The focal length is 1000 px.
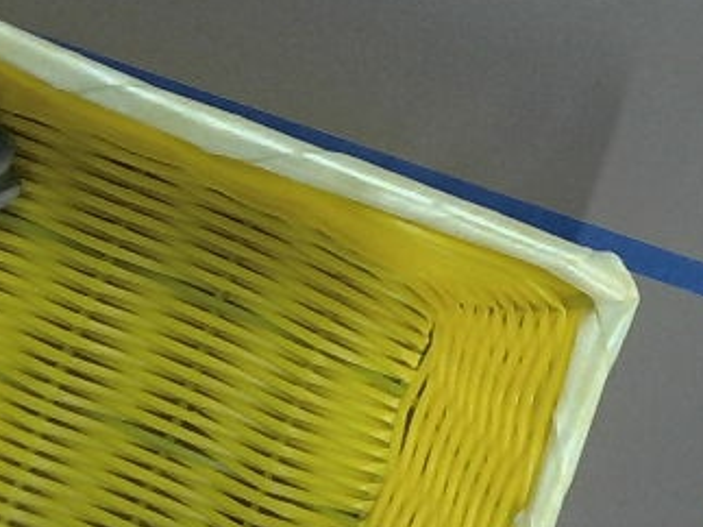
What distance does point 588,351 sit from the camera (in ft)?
0.793

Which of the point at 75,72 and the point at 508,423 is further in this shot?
the point at 508,423

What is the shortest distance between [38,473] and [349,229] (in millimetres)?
124

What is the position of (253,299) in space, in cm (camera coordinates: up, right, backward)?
(-1.0, -2.9, -30.4)

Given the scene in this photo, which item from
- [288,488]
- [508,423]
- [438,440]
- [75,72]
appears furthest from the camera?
[288,488]

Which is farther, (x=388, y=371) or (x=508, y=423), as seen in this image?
(x=388, y=371)

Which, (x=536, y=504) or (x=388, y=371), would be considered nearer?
(x=536, y=504)

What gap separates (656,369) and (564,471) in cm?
8.1

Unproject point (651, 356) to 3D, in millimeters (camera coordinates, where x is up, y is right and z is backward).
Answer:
(-29, 94, -312)

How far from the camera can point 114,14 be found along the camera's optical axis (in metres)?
0.303

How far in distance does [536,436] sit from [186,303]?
11.4 cm

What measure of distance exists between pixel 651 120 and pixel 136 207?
15.8 cm

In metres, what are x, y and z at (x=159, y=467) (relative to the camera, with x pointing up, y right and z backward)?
(-0.060, -0.056, -0.313)

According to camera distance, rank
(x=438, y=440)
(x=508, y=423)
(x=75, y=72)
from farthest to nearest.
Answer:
(x=438, y=440) → (x=508, y=423) → (x=75, y=72)

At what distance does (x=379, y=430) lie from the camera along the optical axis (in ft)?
1.005

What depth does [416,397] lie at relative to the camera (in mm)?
300

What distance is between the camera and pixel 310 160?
234 mm

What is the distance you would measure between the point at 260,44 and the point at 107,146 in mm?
54

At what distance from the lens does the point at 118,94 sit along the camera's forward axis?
0.234m

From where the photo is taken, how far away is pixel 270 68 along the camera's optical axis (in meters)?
0.304

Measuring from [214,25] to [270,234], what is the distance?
0.065 m

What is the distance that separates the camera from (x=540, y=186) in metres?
0.306

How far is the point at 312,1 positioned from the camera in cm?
30.0
